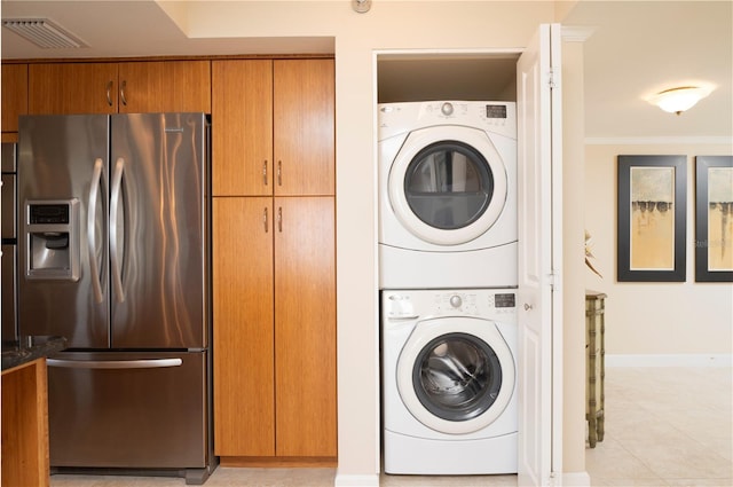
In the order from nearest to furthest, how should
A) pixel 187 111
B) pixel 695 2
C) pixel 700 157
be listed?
pixel 695 2 → pixel 187 111 → pixel 700 157

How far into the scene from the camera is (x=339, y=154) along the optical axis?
2.49 m

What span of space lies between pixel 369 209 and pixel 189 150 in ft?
3.06

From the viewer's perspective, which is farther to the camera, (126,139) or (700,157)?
(700,157)

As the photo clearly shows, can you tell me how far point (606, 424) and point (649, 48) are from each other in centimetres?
233

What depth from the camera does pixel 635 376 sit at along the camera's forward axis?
4.70 meters

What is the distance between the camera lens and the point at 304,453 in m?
2.69

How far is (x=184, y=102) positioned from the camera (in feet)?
8.88

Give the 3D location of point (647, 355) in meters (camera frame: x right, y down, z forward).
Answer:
(2.70, 1.08, 5.04)

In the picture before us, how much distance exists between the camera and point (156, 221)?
2.58m

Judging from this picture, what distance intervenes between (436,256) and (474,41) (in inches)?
40.5

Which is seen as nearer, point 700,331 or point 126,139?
point 126,139

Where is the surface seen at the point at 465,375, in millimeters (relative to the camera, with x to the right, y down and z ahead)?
(500, 665, 2652)

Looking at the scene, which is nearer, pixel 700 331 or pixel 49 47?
pixel 49 47

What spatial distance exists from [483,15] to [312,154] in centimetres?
106

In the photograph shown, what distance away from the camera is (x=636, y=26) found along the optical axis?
2.49 m

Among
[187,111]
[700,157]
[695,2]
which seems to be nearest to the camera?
[695,2]

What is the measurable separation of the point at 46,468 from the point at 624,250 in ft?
15.9

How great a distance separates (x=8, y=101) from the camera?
2734mm

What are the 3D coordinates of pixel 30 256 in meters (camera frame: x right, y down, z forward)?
(-1.65, 0.06, 2.57)

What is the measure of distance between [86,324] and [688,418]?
3818 mm

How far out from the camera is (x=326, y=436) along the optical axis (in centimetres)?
269

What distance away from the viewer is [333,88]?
2.70 metres
